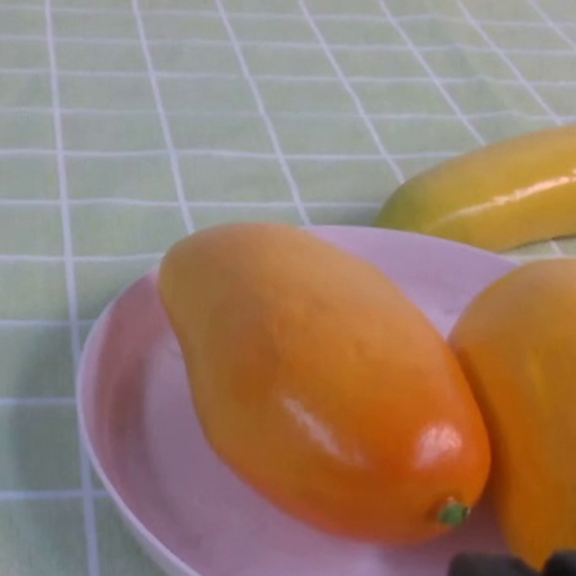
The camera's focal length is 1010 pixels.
<question>So which is further, the mango or the pink plate?</question>
<answer>The pink plate.</answer>
<question>Measure the width of the mango from the image.</question>
<answer>0.068m.</answer>
<question>How far is the mango at column 318, row 393 to the banana at column 551, row 176?</question>
<answer>0.206m.</answer>
